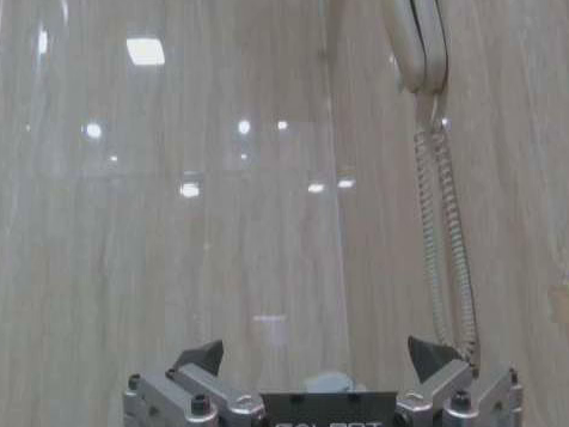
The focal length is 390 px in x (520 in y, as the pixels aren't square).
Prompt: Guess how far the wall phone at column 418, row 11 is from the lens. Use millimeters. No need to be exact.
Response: 520

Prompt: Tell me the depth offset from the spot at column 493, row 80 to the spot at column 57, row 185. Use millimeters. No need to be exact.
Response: 754

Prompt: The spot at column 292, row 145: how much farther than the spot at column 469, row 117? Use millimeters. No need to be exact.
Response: 774

